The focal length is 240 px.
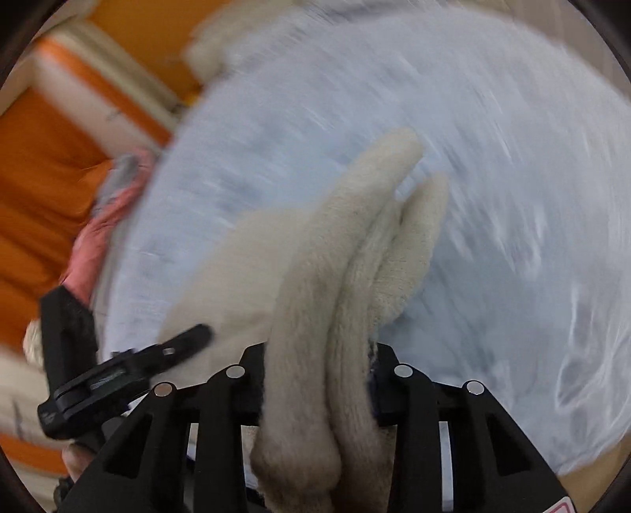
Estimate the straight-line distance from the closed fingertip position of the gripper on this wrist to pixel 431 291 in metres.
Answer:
0.126

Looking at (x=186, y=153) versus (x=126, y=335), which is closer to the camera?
(x=126, y=335)

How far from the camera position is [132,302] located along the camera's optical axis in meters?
0.489

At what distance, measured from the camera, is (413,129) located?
0.275 meters

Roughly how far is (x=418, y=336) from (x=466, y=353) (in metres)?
0.047

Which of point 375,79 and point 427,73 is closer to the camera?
point 427,73

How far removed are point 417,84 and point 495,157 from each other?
21.2 centimetres

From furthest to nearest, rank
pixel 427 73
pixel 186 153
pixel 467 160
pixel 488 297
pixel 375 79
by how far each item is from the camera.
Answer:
pixel 186 153, pixel 375 79, pixel 427 73, pixel 467 160, pixel 488 297

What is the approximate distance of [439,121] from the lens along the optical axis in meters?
0.261

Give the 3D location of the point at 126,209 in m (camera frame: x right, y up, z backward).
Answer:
(-1.409, 0.414, -1.366)

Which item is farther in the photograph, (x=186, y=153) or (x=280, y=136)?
(x=186, y=153)

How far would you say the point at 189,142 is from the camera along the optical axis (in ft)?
2.343

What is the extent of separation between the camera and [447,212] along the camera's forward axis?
0.219 metres

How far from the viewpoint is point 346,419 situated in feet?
0.231

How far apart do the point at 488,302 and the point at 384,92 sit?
36.7 cm

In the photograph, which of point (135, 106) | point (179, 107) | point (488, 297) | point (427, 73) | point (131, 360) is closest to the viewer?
point (131, 360)

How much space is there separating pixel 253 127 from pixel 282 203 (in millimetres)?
296

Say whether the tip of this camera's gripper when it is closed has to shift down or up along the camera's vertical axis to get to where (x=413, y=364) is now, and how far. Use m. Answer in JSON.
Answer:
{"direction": "down", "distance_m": 0.049}

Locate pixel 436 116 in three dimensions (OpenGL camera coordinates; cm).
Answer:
(16.7, 20.8, -26.6)

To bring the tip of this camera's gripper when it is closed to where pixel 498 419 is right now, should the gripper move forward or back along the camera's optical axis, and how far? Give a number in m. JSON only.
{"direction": "back", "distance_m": 0.080}

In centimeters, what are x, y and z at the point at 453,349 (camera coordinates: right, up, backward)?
(11.5, -7.1, -17.5)

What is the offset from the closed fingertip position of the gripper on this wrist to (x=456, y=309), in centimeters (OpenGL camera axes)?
(12.0, -0.2, -5.7)

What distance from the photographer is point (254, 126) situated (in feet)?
1.598

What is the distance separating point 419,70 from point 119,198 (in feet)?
6.193

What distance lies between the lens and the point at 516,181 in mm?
188

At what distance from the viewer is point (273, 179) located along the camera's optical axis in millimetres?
364
